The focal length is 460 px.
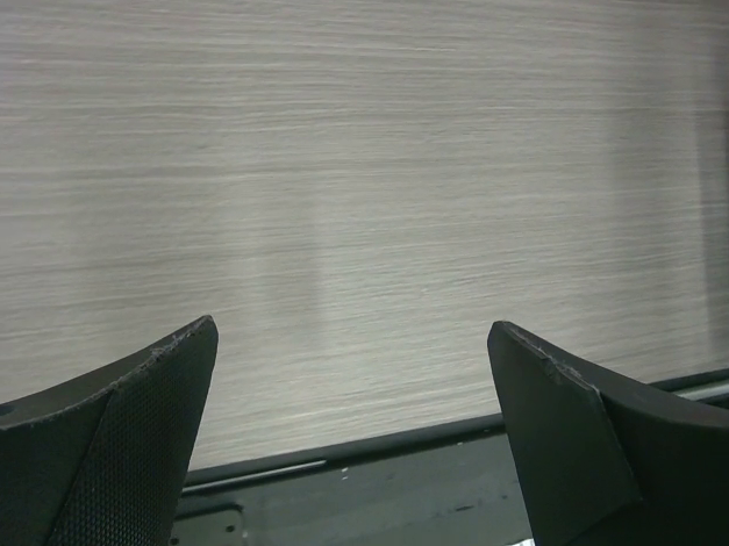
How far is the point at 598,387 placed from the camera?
9.0cm

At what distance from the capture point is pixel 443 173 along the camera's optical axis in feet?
1.320

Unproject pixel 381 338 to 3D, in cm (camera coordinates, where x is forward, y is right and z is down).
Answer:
(38.7, 1.5, 5.6)

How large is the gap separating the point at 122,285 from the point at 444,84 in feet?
1.023

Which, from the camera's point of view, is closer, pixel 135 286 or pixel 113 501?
pixel 113 501

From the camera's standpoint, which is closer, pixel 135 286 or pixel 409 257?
pixel 135 286

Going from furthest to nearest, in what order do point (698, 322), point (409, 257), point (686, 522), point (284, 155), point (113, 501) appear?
point (698, 322) > point (409, 257) > point (284, 155) > point (113, 501) > point (686, 522)

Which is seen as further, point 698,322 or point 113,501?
point 698,322

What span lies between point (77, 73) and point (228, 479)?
32.1 cm

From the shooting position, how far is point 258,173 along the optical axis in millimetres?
359

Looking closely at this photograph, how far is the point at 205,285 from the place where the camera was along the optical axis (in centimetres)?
34.8

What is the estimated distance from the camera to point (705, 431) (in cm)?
6.0

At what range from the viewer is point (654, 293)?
468 mm

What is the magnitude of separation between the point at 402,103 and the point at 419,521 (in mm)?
362

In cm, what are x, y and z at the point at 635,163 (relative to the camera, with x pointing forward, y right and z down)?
(46.1, 27.7, -11.2)

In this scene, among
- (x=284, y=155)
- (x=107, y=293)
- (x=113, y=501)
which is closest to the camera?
(x=113, y=501)

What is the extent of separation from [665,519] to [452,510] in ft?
1.238

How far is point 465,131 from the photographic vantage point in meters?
0.409

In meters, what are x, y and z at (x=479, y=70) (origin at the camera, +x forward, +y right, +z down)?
(0.413, 0.105, -0.184)

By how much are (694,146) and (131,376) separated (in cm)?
58.2

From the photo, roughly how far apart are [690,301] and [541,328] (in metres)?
0.191

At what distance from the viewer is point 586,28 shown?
17.53 inches

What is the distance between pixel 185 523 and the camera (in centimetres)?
34.0
